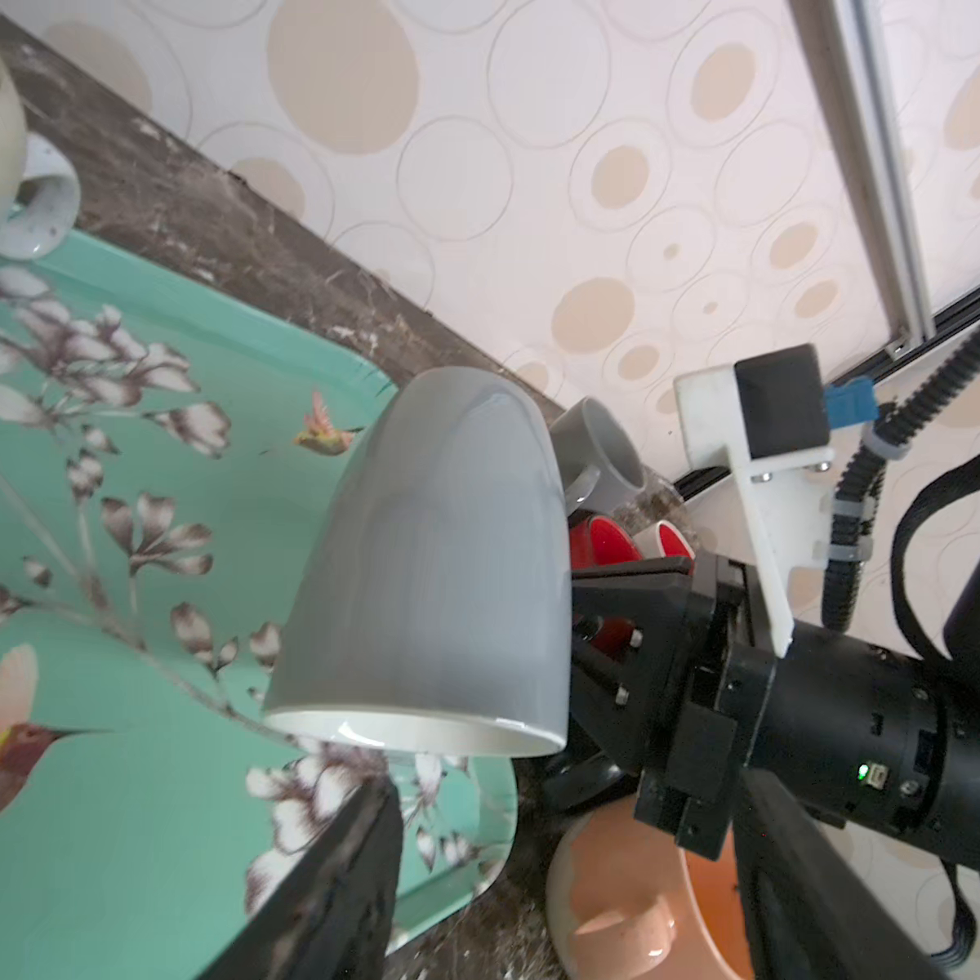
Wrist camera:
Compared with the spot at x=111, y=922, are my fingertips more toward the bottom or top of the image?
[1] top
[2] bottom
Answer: [1] top
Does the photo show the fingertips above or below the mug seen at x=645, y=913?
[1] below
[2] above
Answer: [2] above
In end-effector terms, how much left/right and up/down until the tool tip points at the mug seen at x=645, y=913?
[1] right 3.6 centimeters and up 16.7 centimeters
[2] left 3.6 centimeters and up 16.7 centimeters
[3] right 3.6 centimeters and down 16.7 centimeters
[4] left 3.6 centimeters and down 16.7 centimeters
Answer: [3] right 3.6 centimeters and down 16.7 centimeters
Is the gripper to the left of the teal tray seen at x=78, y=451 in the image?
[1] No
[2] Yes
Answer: [1] No
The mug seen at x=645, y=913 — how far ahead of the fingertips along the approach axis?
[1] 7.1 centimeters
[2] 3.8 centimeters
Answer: [1] 7.1 centimeters
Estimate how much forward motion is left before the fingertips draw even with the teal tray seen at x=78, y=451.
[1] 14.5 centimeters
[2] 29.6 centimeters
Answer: [1] 14.5 centimeters
